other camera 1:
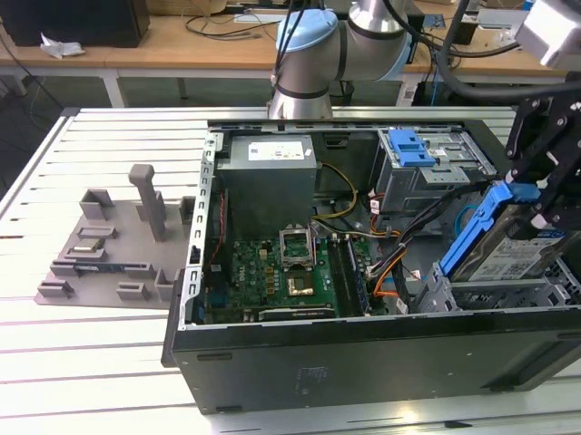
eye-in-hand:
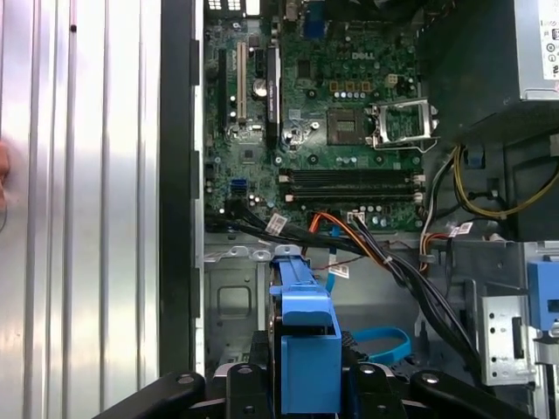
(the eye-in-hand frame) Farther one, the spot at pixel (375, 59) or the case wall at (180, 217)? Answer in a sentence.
Of the spot at pixel (375, 59) and the case wall at (180, 217), the more remote from the camera is the spot at pixel (375, 59).
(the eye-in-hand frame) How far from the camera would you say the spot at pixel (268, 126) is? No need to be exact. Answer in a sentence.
The image puts the spot at pixel (268, 126) at a depth of 32 centimetres.
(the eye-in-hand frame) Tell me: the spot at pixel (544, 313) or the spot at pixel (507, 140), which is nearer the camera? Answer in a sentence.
Checking the spot at pixel (544, 313) against the spot at pixel (507, 140), the one with less depth is the spot at pixel (544, 313).
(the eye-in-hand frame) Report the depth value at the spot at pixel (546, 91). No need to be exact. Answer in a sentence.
The spot at pixel (546, 91) is at a depth of 26 centimetres.
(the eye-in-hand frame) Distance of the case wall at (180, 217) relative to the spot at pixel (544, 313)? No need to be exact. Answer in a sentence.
Going straight from the spot at pixel (544, 313) to the case wall at (180, 217) covers 25 centimetres.
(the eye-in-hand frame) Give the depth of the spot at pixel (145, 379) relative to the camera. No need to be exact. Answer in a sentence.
The distance between the lens and the spot at pixel (145, 379) is 37 centimetres.
